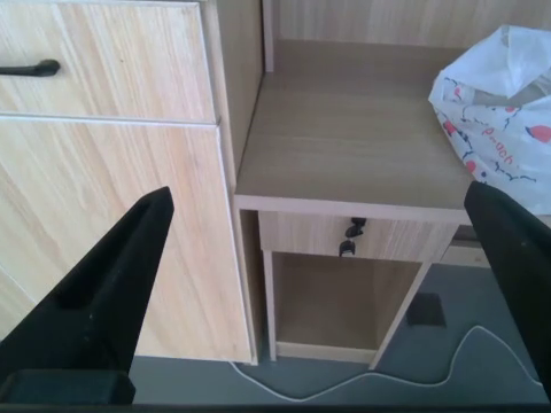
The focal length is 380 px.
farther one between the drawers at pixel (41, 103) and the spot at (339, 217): spot at (339, 217)
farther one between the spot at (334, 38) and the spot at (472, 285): spot at (472, 285)
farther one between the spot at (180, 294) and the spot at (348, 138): spot at (180, 294)
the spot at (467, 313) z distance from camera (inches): 43.6
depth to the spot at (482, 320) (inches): 43.1
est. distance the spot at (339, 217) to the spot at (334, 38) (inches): 17.0
